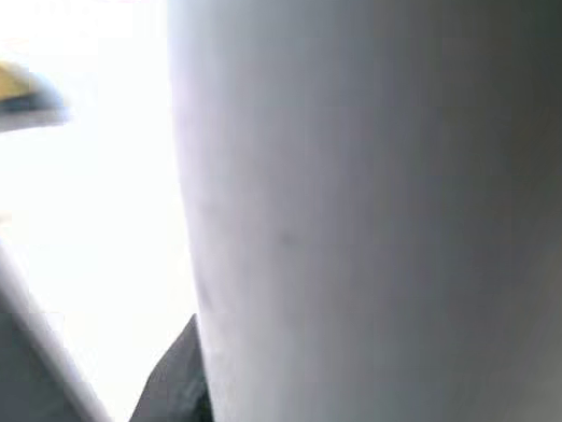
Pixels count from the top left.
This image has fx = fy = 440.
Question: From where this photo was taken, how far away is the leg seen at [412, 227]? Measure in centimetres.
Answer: 4.3 cm.

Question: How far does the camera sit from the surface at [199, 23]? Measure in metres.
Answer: 0.043 m.

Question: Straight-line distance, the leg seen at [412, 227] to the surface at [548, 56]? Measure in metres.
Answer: 0.019 m.

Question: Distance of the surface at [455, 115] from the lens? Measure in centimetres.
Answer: 3.9 cm.

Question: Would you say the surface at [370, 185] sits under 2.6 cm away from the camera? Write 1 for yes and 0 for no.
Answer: 0

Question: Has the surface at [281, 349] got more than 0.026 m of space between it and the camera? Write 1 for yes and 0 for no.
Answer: 1

